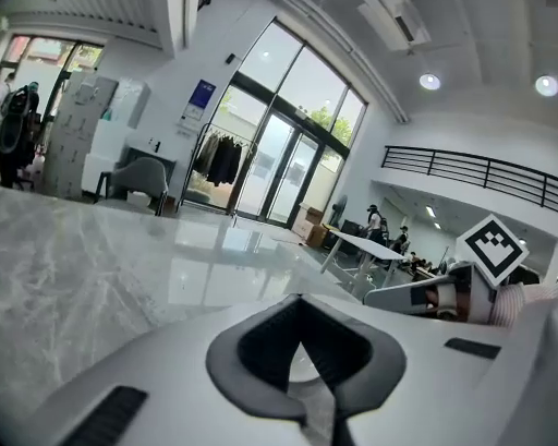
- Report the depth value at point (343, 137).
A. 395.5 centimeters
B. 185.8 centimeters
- A.
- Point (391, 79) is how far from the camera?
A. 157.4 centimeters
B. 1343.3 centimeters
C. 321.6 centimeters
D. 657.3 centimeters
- C.
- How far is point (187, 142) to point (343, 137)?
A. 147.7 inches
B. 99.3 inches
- A.
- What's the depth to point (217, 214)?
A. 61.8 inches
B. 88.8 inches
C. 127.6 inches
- C.
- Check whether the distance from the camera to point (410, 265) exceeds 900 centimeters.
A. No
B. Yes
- A.
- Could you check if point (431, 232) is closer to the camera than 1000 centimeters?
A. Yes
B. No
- A.
